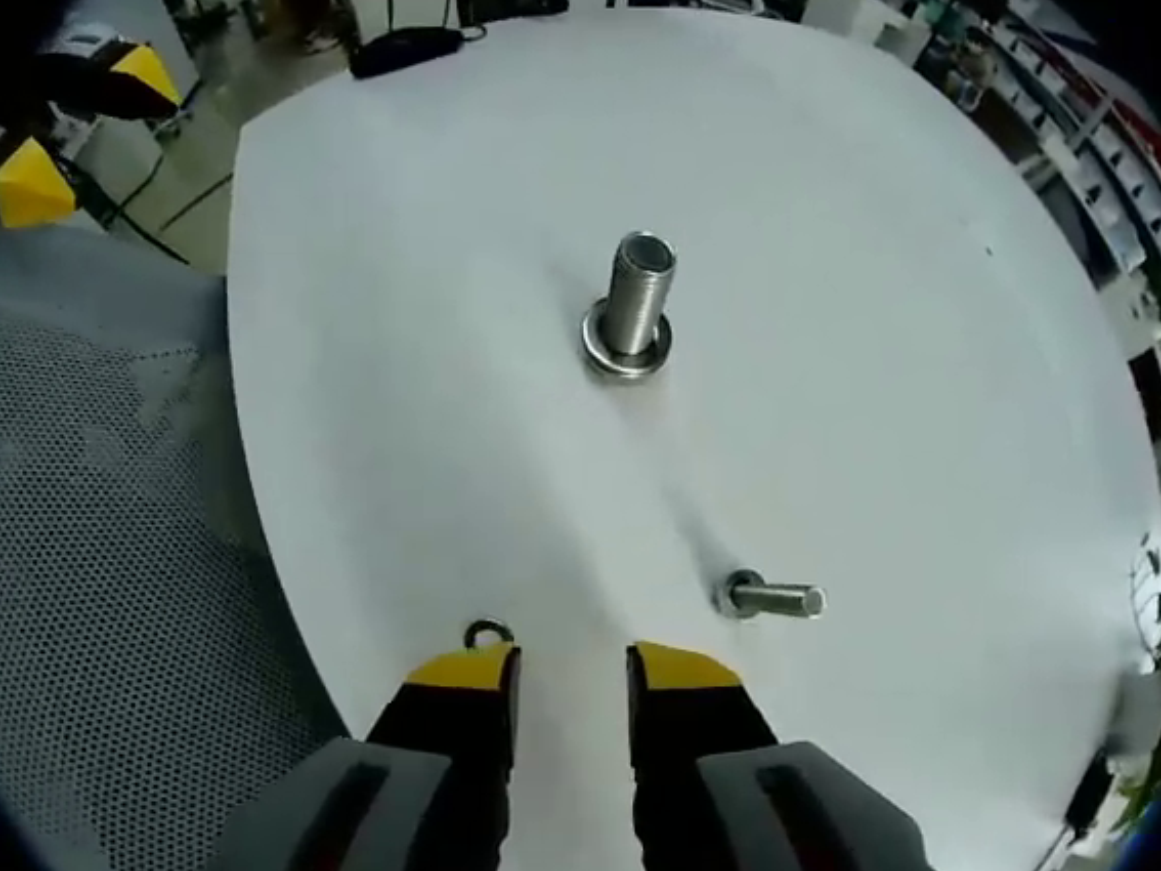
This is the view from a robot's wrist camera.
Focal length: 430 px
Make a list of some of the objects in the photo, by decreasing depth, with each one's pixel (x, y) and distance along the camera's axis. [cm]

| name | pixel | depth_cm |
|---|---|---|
| small metal nut | [627, 367] | 16.5 |
| small metal nut | [488, 624] | 15.7 |
| small metal nut | [723, 593] | 15.4 |
| silver metal bolt | [625, 335] | 15.3 |
| silver metal bolt | [744, 593] | 14.0 |

